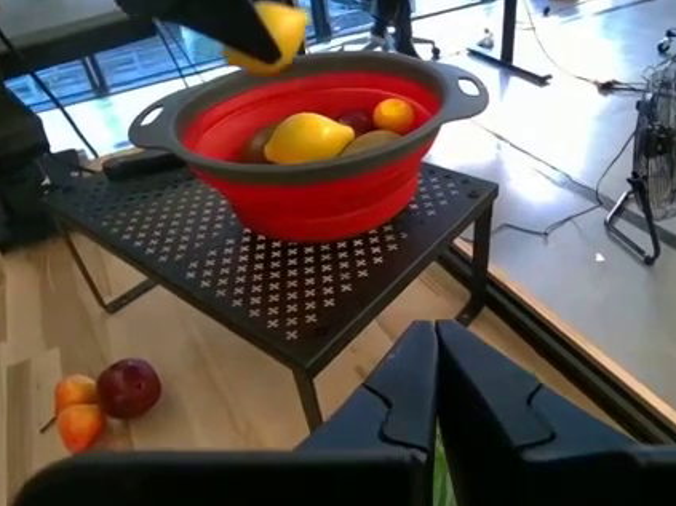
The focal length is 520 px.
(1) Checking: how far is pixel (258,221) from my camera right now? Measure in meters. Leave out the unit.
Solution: 0.344
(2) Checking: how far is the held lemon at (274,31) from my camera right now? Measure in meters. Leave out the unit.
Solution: 0.335
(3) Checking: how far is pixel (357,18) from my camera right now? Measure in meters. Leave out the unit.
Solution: 3.684
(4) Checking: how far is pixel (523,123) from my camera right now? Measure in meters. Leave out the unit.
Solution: 2.596
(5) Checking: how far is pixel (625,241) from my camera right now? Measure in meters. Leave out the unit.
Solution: 1.767
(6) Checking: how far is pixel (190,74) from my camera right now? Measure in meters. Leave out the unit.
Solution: 3.649
